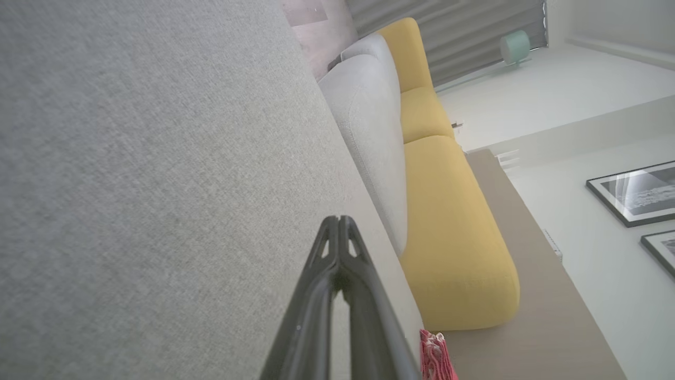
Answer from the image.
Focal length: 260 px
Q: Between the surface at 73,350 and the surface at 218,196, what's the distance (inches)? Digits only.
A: 4
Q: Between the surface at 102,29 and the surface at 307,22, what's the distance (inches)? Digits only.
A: 70
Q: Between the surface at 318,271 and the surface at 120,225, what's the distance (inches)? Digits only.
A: 4
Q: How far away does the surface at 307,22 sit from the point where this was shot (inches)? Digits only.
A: 62
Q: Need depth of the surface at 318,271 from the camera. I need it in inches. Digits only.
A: 3
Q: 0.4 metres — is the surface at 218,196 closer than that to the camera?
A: yes
